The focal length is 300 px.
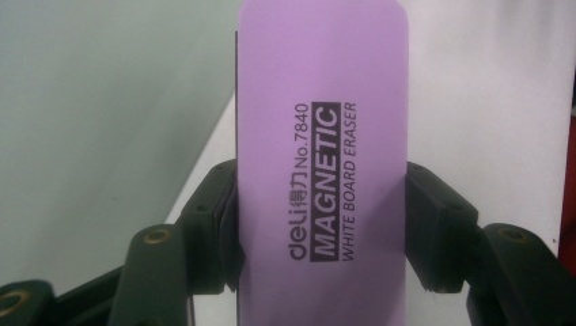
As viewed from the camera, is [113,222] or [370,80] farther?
[113,222]

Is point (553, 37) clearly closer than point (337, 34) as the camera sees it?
No

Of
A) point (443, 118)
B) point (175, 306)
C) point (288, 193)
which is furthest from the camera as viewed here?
point (443, 118)

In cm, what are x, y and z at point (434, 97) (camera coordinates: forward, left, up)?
(18.3, -9.1, 4.1)

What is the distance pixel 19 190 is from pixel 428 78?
255 millimetres

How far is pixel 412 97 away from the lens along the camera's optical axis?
0.18 m

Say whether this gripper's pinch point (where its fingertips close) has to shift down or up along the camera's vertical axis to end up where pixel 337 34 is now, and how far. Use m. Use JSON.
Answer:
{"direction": "up", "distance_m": 0.042}

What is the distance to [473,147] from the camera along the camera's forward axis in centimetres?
17.2

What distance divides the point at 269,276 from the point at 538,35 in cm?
23.9

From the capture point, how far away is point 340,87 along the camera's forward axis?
0.259ft

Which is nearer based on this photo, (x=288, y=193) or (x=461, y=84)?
(x=288, y=193)

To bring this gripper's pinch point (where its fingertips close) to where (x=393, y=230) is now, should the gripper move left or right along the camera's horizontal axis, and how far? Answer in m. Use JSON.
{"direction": "right", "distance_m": 0.019}

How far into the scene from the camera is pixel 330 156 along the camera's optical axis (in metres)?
0.08

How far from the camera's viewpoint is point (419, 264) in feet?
0.24

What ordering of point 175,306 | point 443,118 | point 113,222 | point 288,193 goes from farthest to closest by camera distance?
1. point 443,118
2. point 113,222
3. point 288,193
4. point 175,306

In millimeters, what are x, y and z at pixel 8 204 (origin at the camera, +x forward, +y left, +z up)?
(167, 159, -23)

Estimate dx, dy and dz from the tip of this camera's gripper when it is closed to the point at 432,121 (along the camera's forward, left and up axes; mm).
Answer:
(64, -78, 33)

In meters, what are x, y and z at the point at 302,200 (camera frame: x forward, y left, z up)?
(0.078, -0.004, -0.010)

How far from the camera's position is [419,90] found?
0.18m

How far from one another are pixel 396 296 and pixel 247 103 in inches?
2.61

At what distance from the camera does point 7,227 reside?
0.16 metres

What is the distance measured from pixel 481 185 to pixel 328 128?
0.13 m

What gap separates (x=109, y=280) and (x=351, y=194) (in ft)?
0.20

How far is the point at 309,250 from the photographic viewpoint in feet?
0.26

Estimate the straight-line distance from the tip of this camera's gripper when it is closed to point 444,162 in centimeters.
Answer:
9.8

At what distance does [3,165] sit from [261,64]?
190 millimetres

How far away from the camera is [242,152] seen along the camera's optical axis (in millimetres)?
79
